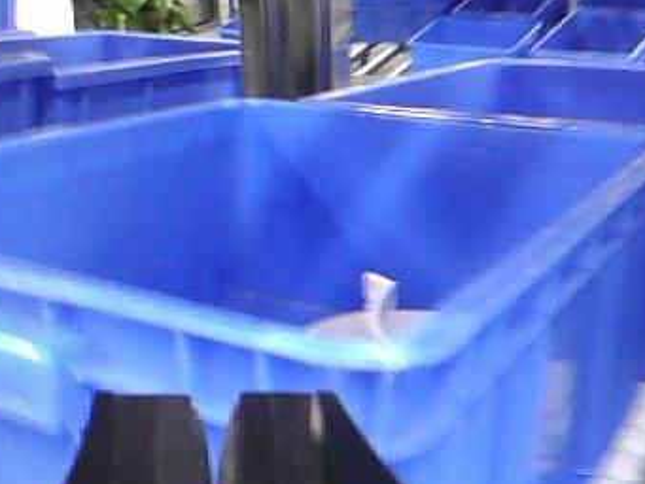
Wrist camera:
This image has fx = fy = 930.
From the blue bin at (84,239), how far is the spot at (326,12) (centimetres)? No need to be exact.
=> roughly 40 centimetres
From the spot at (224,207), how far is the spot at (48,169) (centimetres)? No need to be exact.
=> roughly 19 centimetres
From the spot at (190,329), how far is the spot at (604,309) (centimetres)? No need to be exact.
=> roughly 28 centimetres
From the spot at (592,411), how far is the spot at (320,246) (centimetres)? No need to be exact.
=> roughly 25 centimetres
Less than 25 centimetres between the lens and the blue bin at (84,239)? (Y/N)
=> N
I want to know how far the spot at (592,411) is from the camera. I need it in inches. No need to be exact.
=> roughly 20 inches
